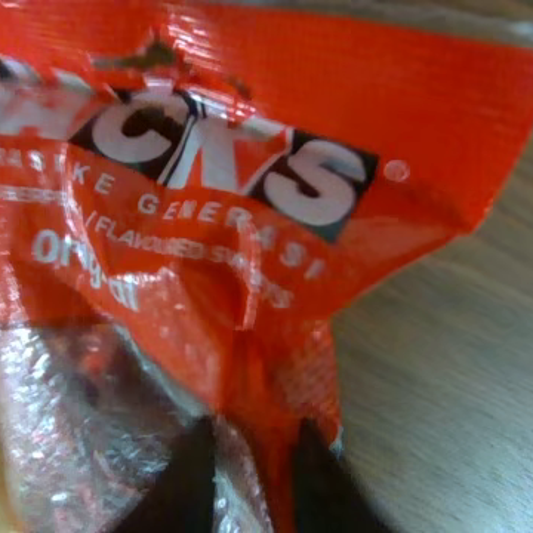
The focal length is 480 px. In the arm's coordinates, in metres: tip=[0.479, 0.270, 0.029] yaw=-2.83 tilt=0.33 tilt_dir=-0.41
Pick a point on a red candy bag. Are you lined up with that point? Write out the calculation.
Red candy bag: pixel (221, 154)
Spot straight below the gripper: (250, 441)
Offset right in the image ~ -0.012 m
Offset up in the image ~ 0.055 m
Image right, in the arm's axes = (cos(yaw), sin(yaw)) = (cos(-2.83), sin(-2.83)) = (-0.952, -0.307)
Image up, in the arm's axes = (-sin(yaw), cos(yaw)) = (0.307, -0.952)
Move = offset right * image right + offset up * image up = -0.012 * (-0.952, -0.307) + 0.055 * (0.307, -0.952) = (0.028, -0.049) m
New position = tip + move = (0.479, 0.270) + (0.028, -0.049) = (0.507, 0.221) m
Length of the move = sqrt(0.028**2 + (-0.049)**2) = 0.056 m
Lined up (within 0.02 m)? 0.056 >= 0.02, so no
